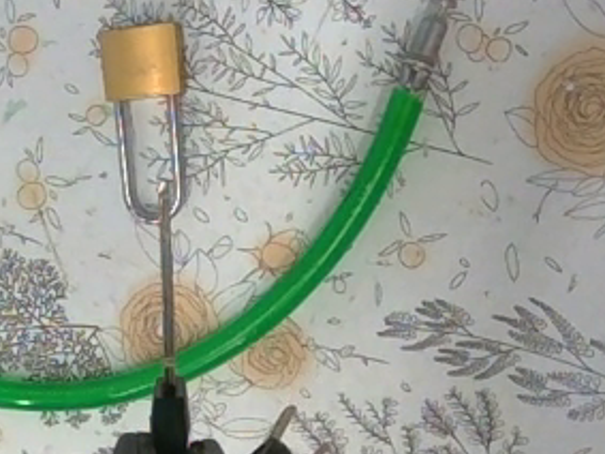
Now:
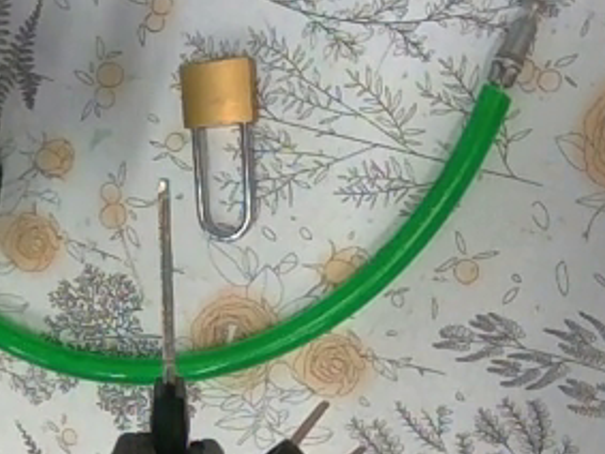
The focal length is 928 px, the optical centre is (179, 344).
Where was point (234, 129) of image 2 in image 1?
[160, 101]
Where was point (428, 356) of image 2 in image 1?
[372, 345]
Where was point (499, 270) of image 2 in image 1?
[446, 254]
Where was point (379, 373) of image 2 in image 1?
[321, 363]
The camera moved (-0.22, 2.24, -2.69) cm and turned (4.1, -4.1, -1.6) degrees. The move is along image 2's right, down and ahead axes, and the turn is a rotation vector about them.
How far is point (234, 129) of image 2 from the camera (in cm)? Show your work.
In image 1: (160, 101)
Lens distortion: small
Corrected for the turn = (160, 101) rotated by (-4.1, 4.1, 1.6) degrees = (232, 171)
Disparity in y = 171 - 129 = 42 px
Pixels from centre = 171 - 344 = -173 px
Depth = (focal length * move down - pixels from centre * move ahead) / disparity = (928 * 2.24 - (-173) * (-2.69)) / 42 = (2078.72 - 465.37) / 42 = 1613.35 / 42 = 38.4 cm
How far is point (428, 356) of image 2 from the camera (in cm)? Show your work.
In image 1: (372, 345)
Lens distortion: small
Corrected for the turn = (372, 345) rotated by (-4.1, 4.1, 1.6) degrees = (442, 419)
Disparity in y = 419 - 356 = 63 px
Pixels from centre = 419 - 344 = 75 px
Depth = (focal length * move down - pixels from centre * move ahead) / disparity = (928 * 2.24 - 75 * (-2.69)) / 63 = (2078.72 - (-201.75)) / 63 = 2280.47 / 63 = 36.2 cm
